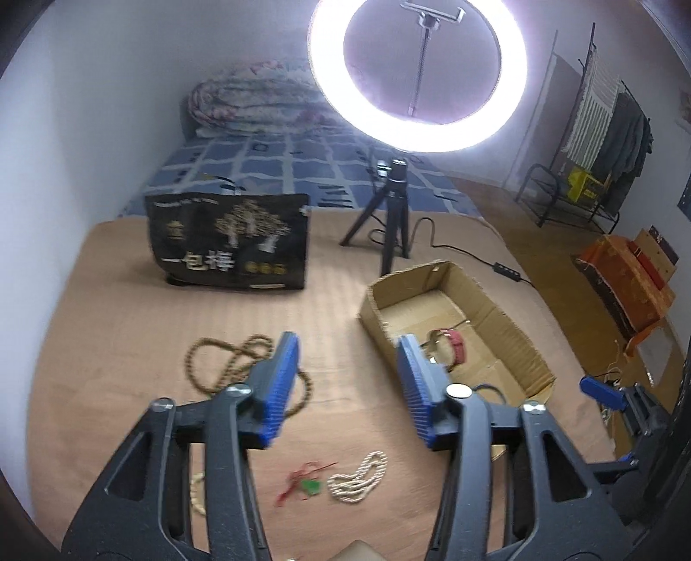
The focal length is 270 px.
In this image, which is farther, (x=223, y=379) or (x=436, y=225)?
(x=436, y=225)

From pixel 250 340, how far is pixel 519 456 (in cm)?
31.2

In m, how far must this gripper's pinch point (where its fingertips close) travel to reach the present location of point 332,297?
0.265

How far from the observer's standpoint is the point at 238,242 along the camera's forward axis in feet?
1.094

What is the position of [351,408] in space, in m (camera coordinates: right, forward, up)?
(0.006, 0.278, -0.156)

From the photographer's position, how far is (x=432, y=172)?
893mm

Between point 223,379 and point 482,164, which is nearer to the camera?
point 223,379

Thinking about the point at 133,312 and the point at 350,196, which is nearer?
the point at 133,312

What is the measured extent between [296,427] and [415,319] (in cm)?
22.4

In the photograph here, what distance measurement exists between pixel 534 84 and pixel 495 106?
6.475 feet

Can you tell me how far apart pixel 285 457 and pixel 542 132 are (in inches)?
99.35

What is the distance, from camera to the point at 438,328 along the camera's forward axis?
1.177 feet

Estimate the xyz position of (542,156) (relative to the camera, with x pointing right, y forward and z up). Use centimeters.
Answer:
(170.5, 168.9, 100.7)

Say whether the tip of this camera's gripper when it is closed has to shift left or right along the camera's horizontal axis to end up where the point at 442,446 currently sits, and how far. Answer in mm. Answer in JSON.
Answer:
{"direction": "right", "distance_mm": 29}

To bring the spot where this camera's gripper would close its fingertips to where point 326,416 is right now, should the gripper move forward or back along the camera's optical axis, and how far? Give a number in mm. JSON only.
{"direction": "forward", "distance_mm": 136}

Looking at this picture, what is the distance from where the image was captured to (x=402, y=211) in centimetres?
40.3

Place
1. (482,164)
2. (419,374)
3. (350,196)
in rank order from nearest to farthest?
(419,374), (350,196), (482,164)

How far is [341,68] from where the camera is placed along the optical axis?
225mm

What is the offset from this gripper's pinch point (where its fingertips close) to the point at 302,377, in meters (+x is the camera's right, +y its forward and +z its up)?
(-0.051, 0.166, -0.090)

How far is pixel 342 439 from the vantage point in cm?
24.9

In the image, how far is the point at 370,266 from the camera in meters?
0.454

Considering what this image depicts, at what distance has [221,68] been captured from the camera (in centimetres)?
72.4

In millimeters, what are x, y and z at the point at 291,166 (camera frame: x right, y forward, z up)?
(-162, 730, 313)

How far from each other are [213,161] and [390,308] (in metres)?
0.714

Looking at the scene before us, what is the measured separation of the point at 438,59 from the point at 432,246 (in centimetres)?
36.7

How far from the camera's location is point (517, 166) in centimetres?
176.5

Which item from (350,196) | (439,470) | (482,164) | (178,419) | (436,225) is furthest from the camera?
(482,164)
